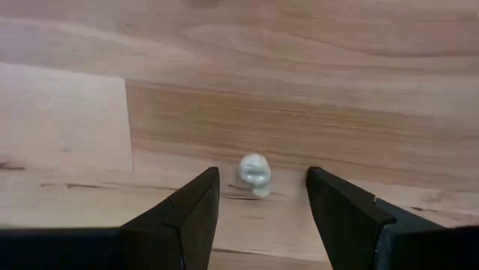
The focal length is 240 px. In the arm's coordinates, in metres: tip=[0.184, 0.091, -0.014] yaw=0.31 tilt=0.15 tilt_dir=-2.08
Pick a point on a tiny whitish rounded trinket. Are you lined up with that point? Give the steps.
Tiny whitish rounded trinket: pixel (254, 172)
Where the gripper would land: (267, 175)
Gap right in the picture ≈ -0.005 m
Gap up in the picture ≈ 0.004 m
Picture right, in the arm's axes = (cos(yaw), sin(yaw)) = (cos(0.31), sin(0.31)) = (0.952, 0.305)
Picture up, in the arm's axes = (-sin(yaw), cos(yaw)) = (-0.305, 0.952)
Move = gap right × picture right + gap up × picture up = -0.005 × (0.952, 0.305) + 0.004 × (-0.305, 0.952) = (-0.006, 0.002) m
Target = tip + move = (0.184, 0.091) + (-0.006, 0.002) = (0.178, 0.093) m
Distance to move = √((-0.006)² + 0.002²) = 0.006 m
Lined up (within 0.02 m)? 0.006 < 0.02, so yes
